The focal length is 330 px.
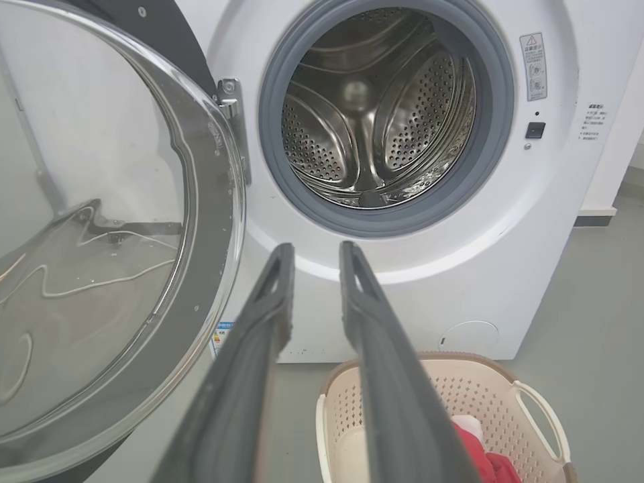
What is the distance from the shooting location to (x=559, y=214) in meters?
0.488

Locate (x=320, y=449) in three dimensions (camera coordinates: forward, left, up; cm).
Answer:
(39.3, 0.2, -24.6)

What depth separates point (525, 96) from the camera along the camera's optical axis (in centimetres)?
42.1

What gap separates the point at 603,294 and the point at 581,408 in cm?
42.0

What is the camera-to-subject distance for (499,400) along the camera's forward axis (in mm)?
507

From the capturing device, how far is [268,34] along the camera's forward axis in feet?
1.282

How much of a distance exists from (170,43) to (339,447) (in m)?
0.600

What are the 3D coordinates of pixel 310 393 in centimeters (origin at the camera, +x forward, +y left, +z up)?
(63.9, 2.1, -29.2)

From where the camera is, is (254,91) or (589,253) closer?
(254,91)

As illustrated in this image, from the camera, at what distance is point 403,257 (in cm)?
54.9

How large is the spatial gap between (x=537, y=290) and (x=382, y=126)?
1.624 feet

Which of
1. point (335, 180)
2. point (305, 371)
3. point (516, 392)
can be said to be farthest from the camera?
point (335, 180)

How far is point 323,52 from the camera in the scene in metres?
0.695

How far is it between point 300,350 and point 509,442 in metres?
0.371

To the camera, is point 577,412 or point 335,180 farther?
point 335,180

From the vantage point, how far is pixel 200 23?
0.367 m

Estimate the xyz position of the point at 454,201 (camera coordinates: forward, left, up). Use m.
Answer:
(0.501, -0.203, 0.061)

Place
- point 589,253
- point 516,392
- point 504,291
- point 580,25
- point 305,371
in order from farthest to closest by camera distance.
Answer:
point 589,253 → point 305,371 → point 504,291 → point 516,392 → point 580,25

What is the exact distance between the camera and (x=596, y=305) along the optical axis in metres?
0.840

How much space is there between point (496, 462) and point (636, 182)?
5.261 ft

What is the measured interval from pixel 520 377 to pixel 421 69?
2.273 feet

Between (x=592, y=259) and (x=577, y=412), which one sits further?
(x=592, y=259)

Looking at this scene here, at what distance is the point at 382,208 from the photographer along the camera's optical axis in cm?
53.8
